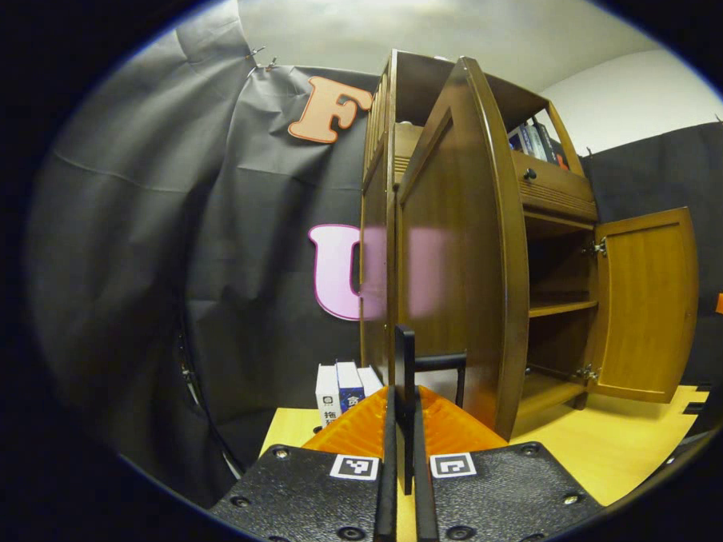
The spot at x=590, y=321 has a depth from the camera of 45.0 cm.
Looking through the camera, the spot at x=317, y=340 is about 66.3 cm away.
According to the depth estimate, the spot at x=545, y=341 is 61.7 cm from the camera.
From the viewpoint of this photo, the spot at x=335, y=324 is 68.3 cm away.
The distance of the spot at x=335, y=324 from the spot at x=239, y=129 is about 68.4 cm.
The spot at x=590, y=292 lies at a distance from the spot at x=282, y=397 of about 88.6 cm.
